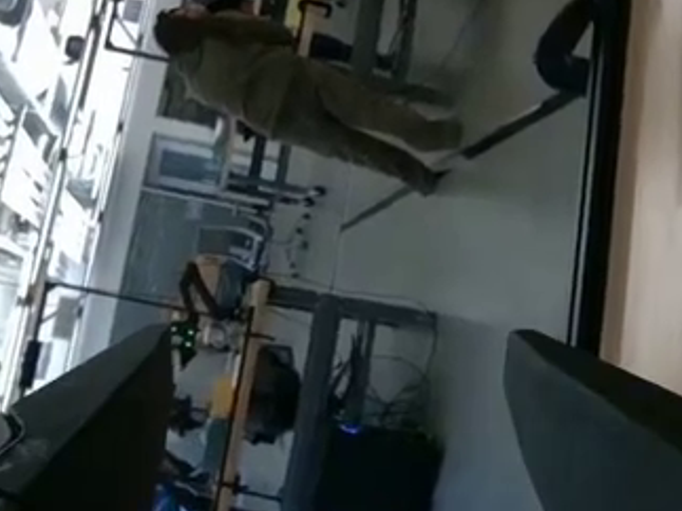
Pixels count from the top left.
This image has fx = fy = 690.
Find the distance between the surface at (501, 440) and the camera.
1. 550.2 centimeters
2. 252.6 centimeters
2. 252.6 centimeters

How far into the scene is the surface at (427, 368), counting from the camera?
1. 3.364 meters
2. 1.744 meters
1. 3.364 meters

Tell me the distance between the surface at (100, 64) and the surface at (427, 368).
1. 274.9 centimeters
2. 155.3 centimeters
1. 274.9 centimeters

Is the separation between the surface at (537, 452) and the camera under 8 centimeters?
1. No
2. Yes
1. No

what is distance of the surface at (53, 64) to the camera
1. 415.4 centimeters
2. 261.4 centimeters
1. 415.4 centimeters

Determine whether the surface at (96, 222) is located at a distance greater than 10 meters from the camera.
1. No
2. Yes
1. No

